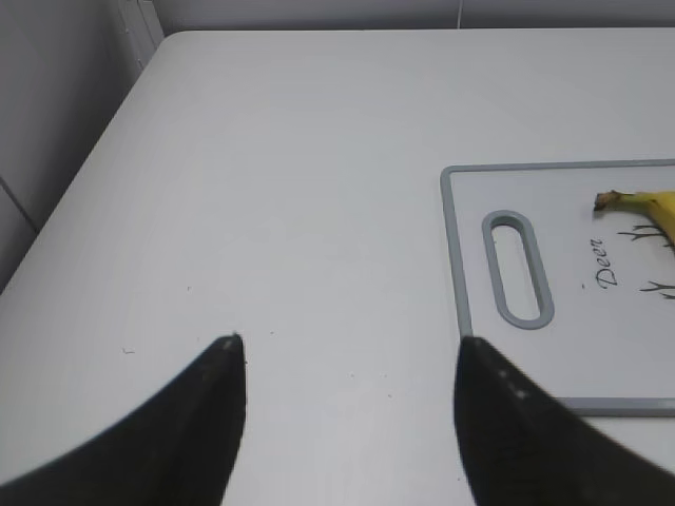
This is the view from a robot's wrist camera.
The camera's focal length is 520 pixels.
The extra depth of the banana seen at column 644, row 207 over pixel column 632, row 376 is 7.9 centimetres.
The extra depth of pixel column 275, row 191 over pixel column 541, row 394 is 39.3 centimetres.
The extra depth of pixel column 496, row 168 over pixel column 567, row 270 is 7.6 centimetres.
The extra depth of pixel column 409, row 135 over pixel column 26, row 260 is 7.2 centimetres.
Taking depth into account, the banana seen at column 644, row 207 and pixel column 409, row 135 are 21.8 centimetres apart.
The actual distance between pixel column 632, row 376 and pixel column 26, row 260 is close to 48.0 centimetres.
